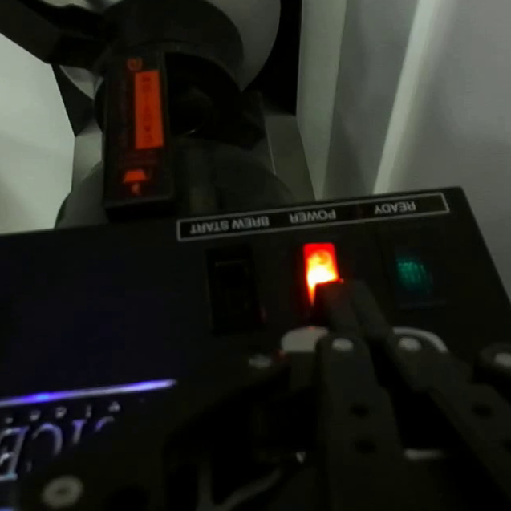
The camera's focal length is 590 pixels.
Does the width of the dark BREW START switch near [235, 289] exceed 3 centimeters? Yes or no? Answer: No.
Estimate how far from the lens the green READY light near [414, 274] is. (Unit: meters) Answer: 0.186 meters.
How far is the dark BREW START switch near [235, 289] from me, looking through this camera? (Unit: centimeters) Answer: 18.6 centimeters.
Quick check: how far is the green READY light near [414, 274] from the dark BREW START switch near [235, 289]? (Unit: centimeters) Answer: 5.7 centimeters.
